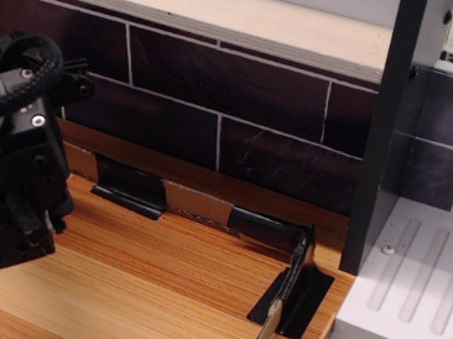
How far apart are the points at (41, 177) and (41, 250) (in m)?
0.054
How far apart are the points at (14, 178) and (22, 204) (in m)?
0.017
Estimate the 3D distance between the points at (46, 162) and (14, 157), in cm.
1.2
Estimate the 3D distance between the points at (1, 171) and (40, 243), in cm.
5.8
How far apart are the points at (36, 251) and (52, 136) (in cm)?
6.8
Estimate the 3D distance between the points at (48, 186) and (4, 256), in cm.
4.9
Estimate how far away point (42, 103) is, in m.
0.259
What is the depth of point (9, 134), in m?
0.253
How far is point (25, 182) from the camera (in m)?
0.270
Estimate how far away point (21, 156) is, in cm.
25.7
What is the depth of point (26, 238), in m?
0.307
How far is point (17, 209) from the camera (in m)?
0.283
